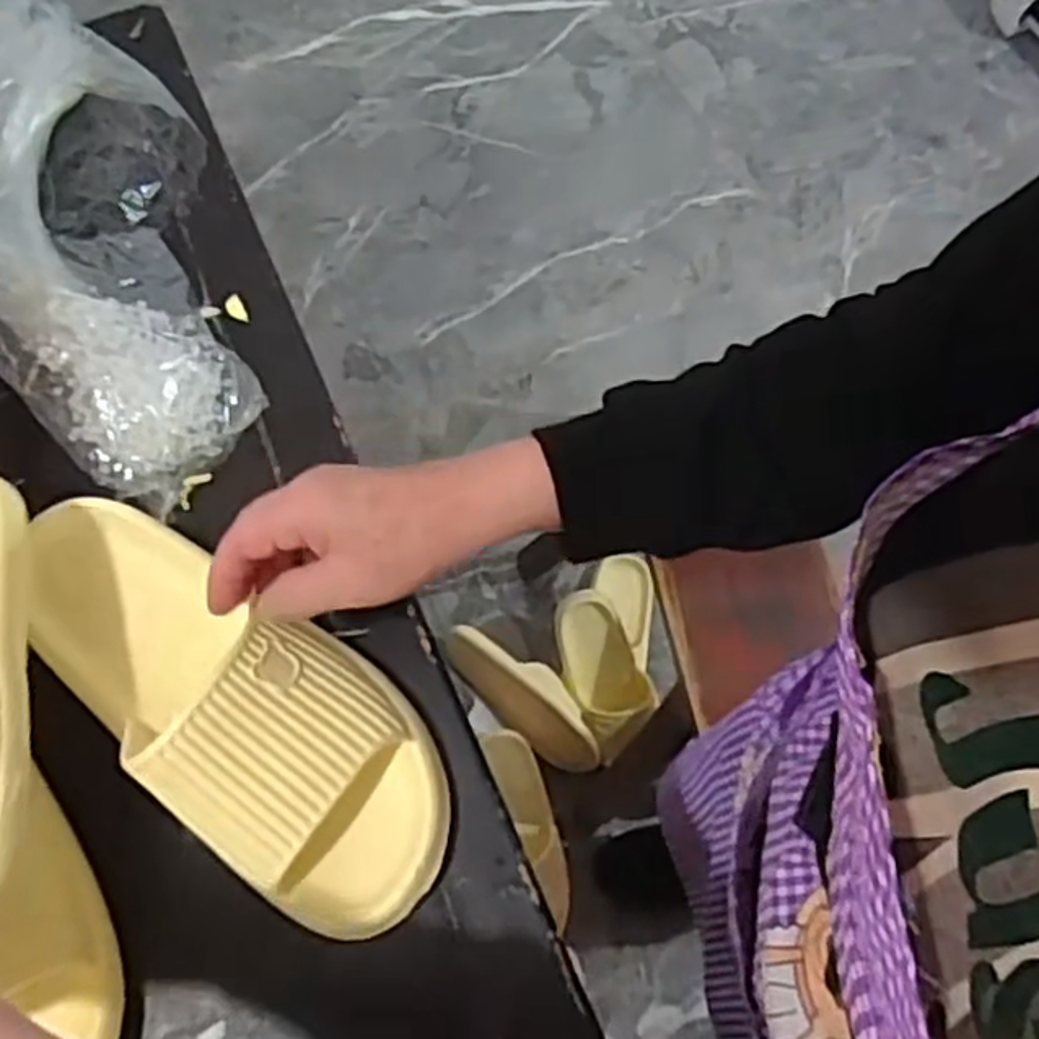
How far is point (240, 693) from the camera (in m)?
0.429
